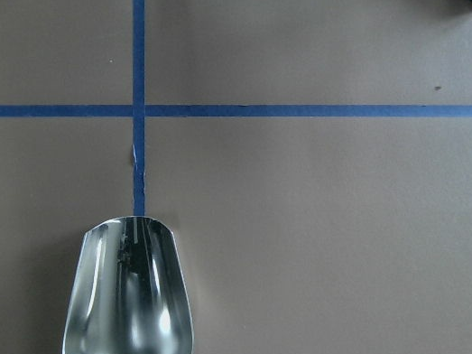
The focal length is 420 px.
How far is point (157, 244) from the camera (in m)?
0.344
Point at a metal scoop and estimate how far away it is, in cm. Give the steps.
Pixel: (127, 317)
Endpoints: (67, 315), (190, 315)
Size in pixels = 190 - 67 = 123 px
True size ≈ 9.5 cm
Depth = focal length * true size / size in pixels = 420 * 9.5 / 123 = 32.4 cm
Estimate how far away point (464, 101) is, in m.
0.366
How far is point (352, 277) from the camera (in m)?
0.362
